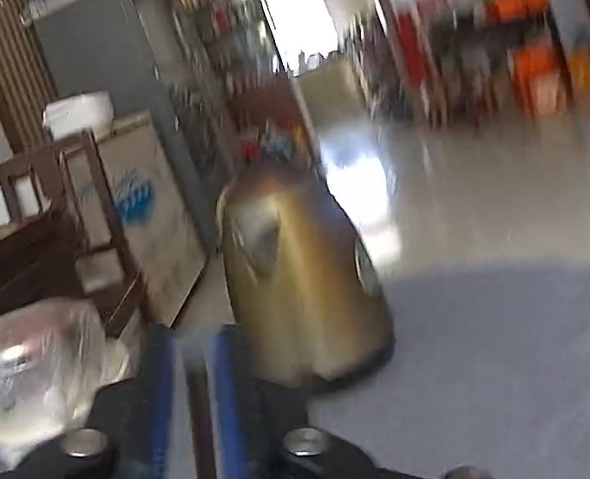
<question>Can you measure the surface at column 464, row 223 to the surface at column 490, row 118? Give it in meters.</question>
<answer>Roughly 1.950 m</answer>
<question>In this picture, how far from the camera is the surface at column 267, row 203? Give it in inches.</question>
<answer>Roughly 18.0 in</answer>
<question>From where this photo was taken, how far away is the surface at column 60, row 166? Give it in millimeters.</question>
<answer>Roughly 1518 mm</answer>
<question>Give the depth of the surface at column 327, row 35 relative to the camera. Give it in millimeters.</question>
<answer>Roughly 4330 mm</answer>
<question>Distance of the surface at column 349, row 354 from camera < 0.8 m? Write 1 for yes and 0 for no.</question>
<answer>1</answer>
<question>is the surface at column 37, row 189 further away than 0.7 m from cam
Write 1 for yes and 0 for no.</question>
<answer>1</answer>
